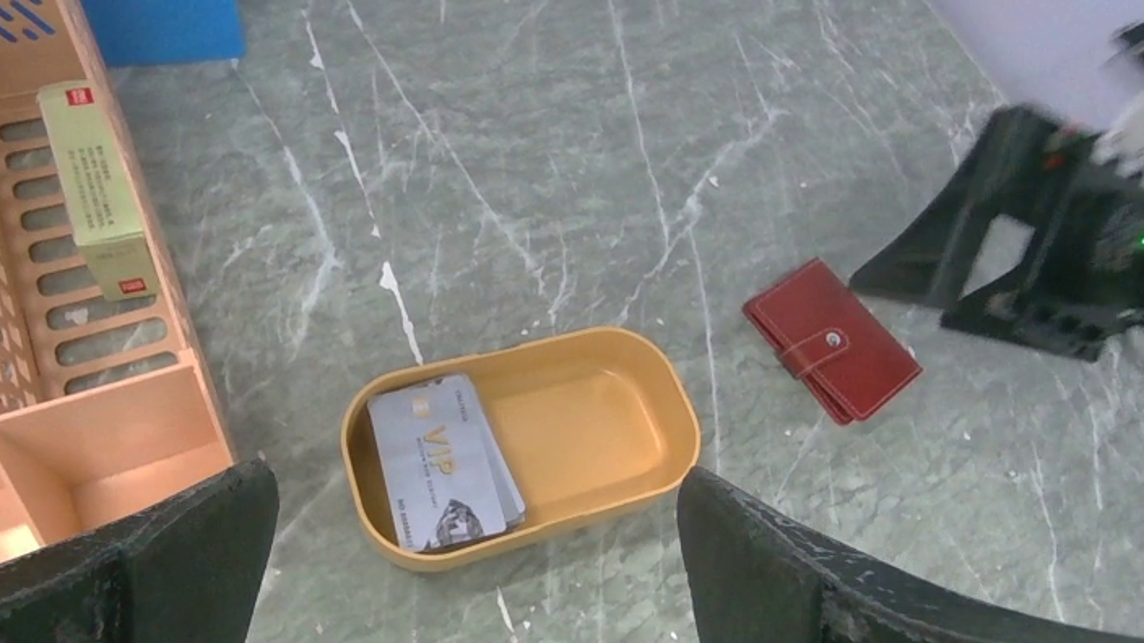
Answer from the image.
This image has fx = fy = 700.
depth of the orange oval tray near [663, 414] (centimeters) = 41
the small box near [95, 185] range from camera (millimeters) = 365
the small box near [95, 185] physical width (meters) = 0.03
